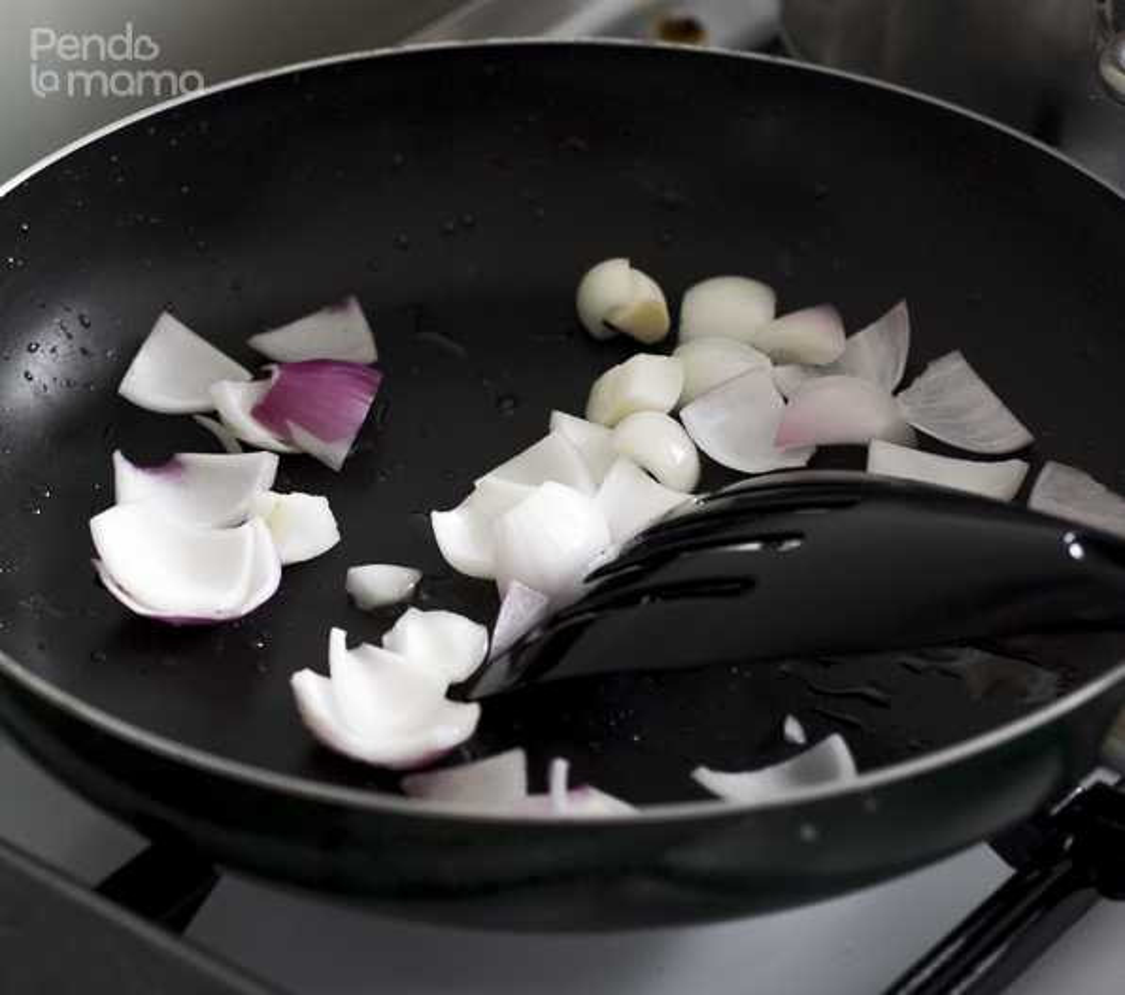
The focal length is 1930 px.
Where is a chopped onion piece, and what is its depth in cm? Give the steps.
Position in the image: (184, 563)
Endpoints: (95, 544), (278, 582)
Size in the image = sqrt((278 - 95)**2 + (582 - 544)**2) = 187 px
True size ~ 4.0 cm
Depth = focal length * true size / size in the image = 1930 * 4.0 / 187 = 41.3 cm
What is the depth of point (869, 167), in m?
0.494
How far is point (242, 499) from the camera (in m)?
0.434
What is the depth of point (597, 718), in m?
0.396
